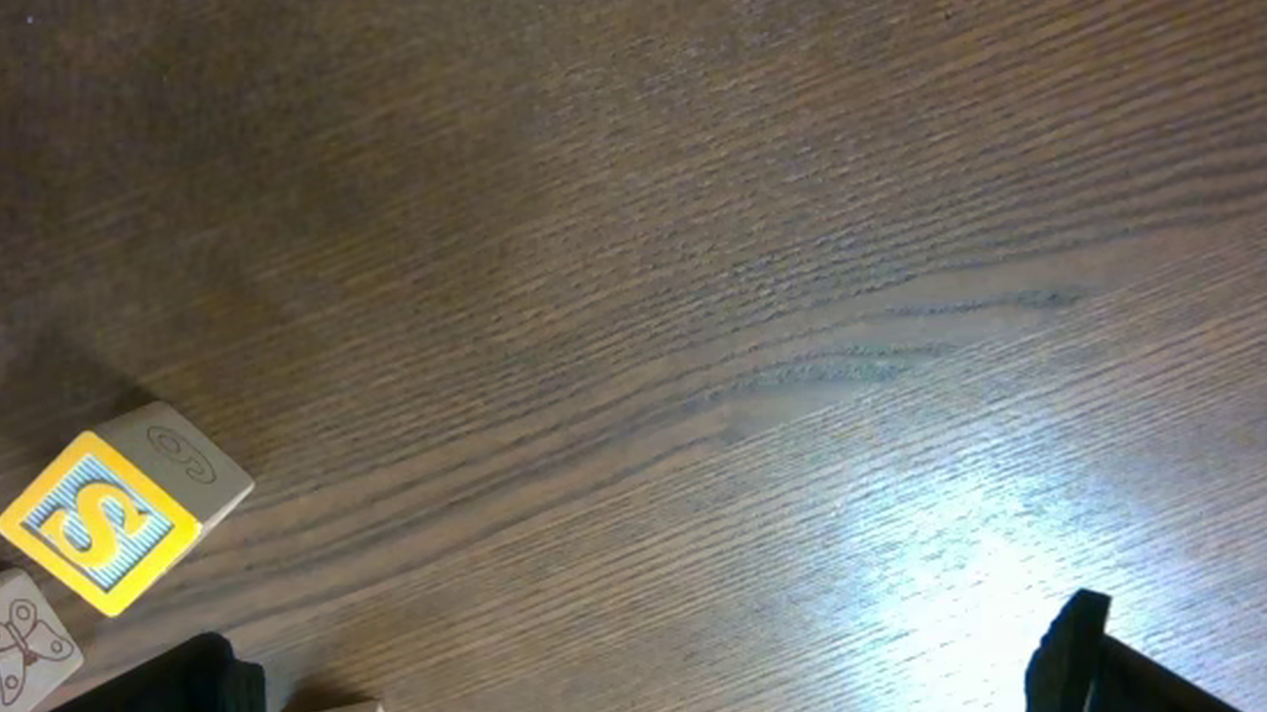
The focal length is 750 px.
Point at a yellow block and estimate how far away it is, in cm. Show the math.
Location: (93, 521)
Opposite edges: (42, 475), (157, 578)
Size in pixels = √((157 − 42)² + (578 − 475)²) = 154 px
Real size ≈ 3.1 cm
Distance = focal length × real size ÷ size in pixels = 750 × 3.1 ÷ 154 = 15.1 cm
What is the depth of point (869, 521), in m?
0.203
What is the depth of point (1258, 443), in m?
0.208
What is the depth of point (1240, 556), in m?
0.216
